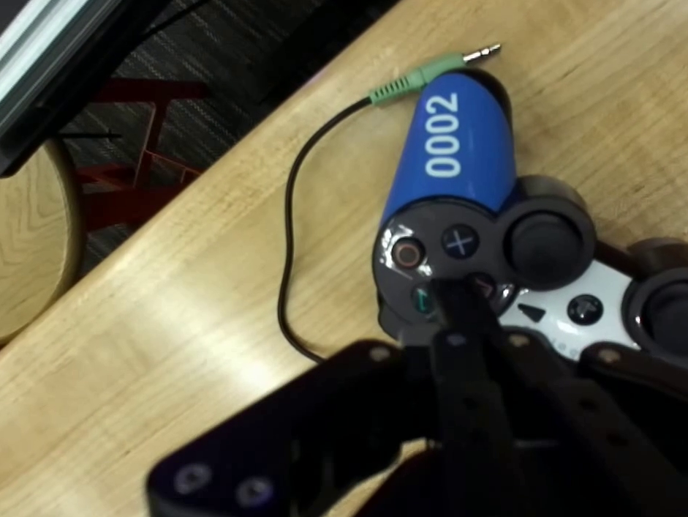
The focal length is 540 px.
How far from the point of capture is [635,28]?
0.605ft

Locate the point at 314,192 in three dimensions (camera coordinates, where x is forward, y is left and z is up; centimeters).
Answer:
(22.3, 1.2, 2.7)

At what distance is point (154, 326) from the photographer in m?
0.25

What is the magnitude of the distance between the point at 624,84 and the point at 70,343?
263 mm

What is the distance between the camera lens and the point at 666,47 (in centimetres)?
18.4

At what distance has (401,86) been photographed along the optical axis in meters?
0.20

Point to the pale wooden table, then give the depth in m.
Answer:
(170, 324), 0.249 m

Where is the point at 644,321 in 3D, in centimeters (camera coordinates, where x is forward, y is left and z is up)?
(15.6, -8.9, -1.9)

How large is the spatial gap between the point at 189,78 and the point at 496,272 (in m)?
1.18

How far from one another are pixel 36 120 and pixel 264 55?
854 millimetres

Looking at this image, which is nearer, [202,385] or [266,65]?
[202,385]

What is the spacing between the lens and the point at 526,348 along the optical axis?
0.401 ft

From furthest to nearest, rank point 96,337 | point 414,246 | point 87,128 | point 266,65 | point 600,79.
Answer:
point 87,128
point 266,65
point 96,337
point 600,79
point 414,246

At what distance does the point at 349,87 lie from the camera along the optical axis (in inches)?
8.28

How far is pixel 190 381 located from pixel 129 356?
0.105 ft

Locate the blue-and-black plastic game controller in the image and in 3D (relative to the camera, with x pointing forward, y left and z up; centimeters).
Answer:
(583, 288), at (16.2, -7.4, -0.9)

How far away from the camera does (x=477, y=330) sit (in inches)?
5.22

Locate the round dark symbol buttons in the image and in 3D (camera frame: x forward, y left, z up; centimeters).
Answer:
(460,241), at (16.0, -3.5, 0.5)

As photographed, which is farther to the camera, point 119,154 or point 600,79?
point 119,154

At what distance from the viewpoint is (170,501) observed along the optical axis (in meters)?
0.08
